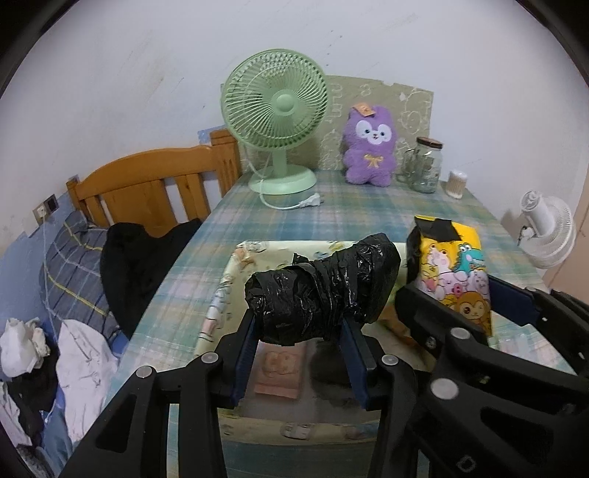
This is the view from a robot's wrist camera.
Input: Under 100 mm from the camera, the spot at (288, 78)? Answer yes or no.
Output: No.
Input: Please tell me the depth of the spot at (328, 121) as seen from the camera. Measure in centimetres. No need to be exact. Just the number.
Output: 53
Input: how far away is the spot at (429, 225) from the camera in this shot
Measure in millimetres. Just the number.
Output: 118
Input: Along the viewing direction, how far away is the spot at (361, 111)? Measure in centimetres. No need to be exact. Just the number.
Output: 47
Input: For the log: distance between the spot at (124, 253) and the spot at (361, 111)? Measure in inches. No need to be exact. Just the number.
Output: 31
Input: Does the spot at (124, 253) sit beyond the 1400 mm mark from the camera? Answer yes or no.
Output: No.
